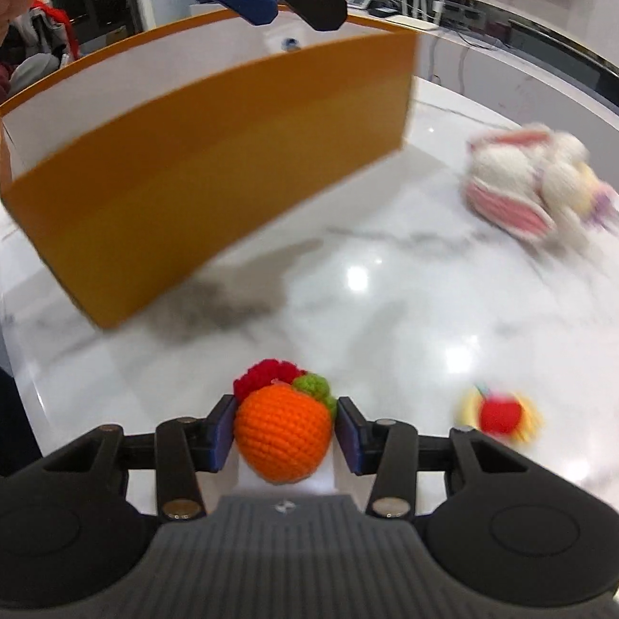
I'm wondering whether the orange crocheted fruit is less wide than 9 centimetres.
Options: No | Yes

Yes

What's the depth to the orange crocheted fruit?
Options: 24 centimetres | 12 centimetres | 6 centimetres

12 centimetres

